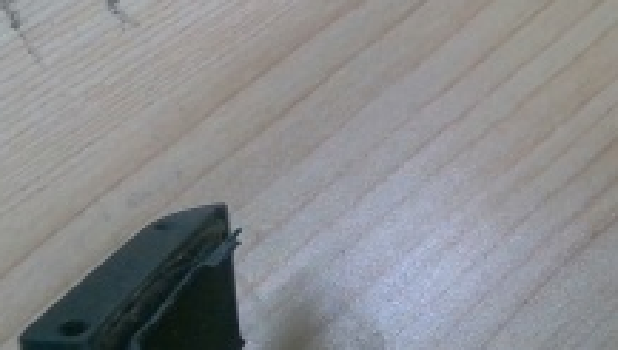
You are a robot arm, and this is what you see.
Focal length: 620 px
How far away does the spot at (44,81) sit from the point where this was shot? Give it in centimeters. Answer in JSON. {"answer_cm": 15.4}
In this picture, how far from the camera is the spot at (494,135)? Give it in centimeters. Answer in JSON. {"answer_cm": 12.5}
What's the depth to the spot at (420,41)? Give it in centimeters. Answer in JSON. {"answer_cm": 13.7}
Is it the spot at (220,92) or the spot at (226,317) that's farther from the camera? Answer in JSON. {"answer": "spot at (220,92)"}
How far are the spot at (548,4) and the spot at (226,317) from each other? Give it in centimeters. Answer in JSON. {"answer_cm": 9.8}
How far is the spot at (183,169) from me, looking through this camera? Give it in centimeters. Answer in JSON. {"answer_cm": 13.7}
